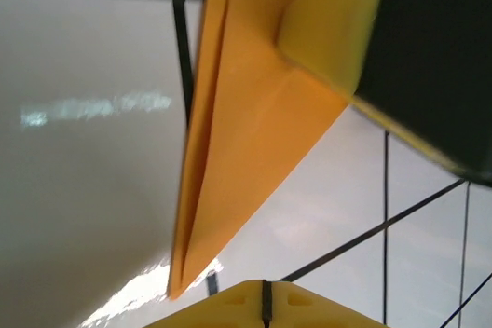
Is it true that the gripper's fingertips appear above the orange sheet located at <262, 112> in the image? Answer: no
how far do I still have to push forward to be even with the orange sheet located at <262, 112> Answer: 1.8 inches
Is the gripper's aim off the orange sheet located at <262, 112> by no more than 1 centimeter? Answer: no
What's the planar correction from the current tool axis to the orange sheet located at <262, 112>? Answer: 0.1 inches to the left; 1.4 inches up
